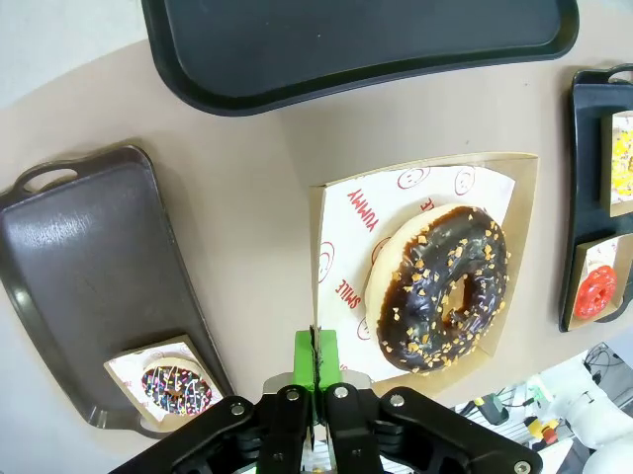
Operator: The point at column 454, row 84 is less than 0.6 meters from camera, true? (yes/no)
Robot: Yes
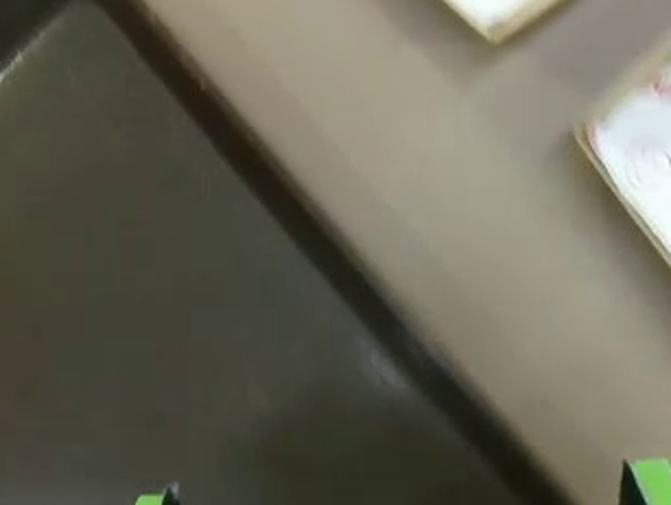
Operator: The point at column 512, row 127 is less than 0.62 meters from camera, true? (yes/no)
Robot: Yes
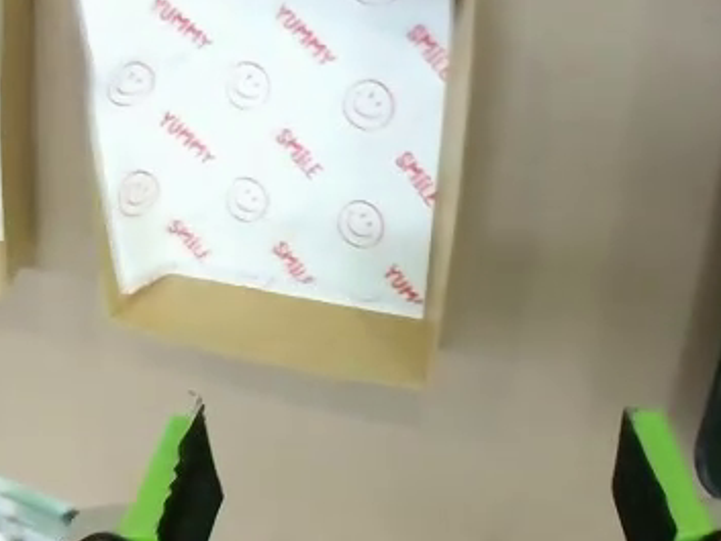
Operator: The point at column 485, row 435 is less than 0.1 meters from camera, true? (yes/no)
Robot: No
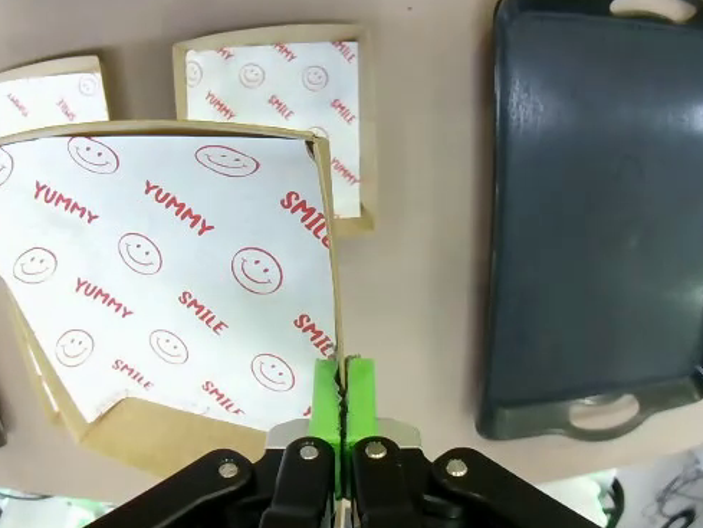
Operator: The point at column 230, row 525 is less than 0.2 meters from camera, true? (yes/no)
Robot: Yes
